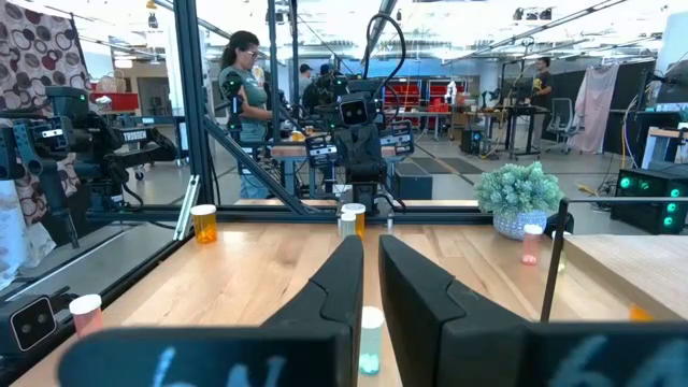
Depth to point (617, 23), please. That's 467 centimetres.
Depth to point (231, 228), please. That's 74 centimetres.
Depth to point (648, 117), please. That's 362 centimetres.
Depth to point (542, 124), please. That's 527 centimetres.
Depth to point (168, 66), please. That's 405 centimetres.
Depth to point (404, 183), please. That's 272 centimetres.
